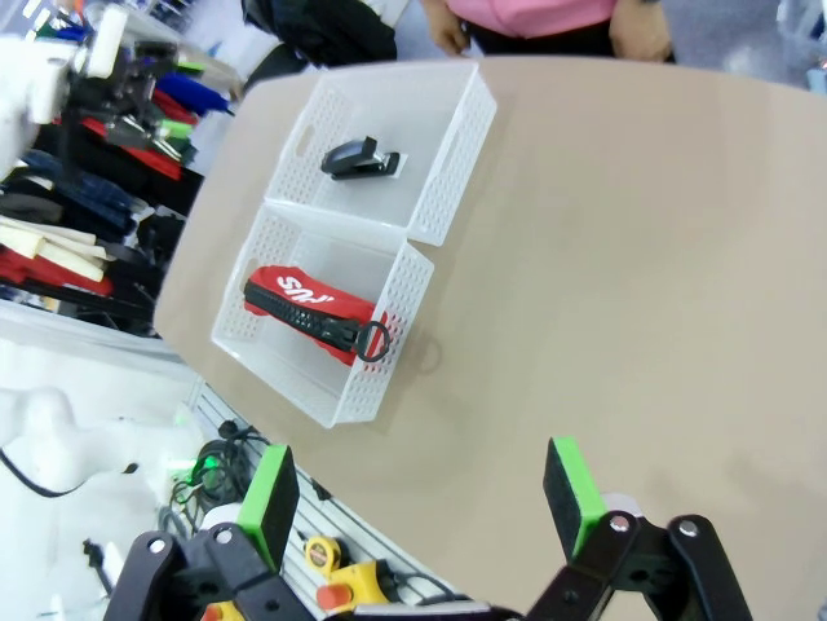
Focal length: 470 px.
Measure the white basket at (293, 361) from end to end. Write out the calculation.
True size ≈ 21.9 cm
Endpoints: (283, 395), (354, 219)
Size in pixels = sqrt((354 - 283)^2 + (395 - 219)^2) = 190 px
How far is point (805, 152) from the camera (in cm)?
30.6
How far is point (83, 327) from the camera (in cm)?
188.7
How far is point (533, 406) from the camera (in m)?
0.422
